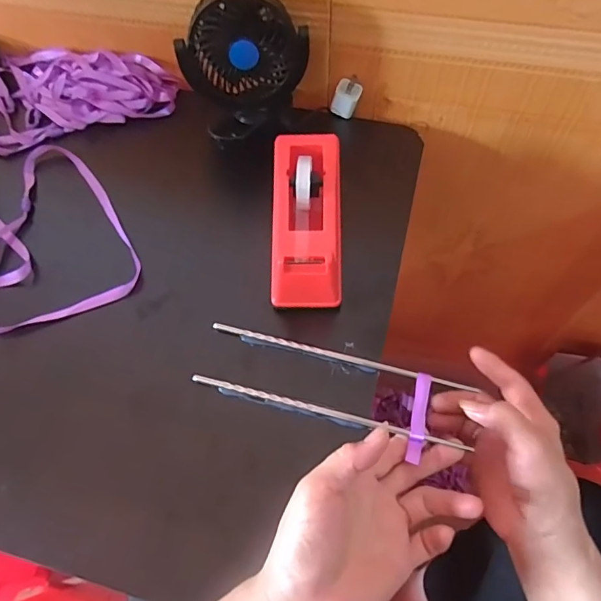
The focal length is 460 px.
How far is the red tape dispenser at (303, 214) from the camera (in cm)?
41.0
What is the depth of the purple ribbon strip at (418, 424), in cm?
35.6
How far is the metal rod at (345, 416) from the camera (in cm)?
36.5
